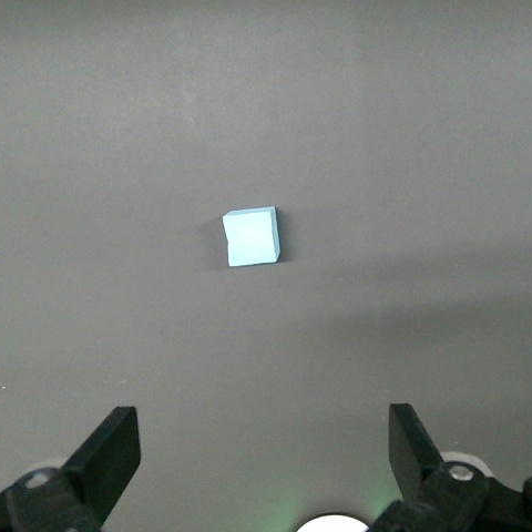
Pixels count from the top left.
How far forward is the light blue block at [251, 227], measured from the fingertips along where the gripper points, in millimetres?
360 millimetres
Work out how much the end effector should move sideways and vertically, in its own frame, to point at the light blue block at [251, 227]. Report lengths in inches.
left by 1.6 inches, up by 3.2 inches
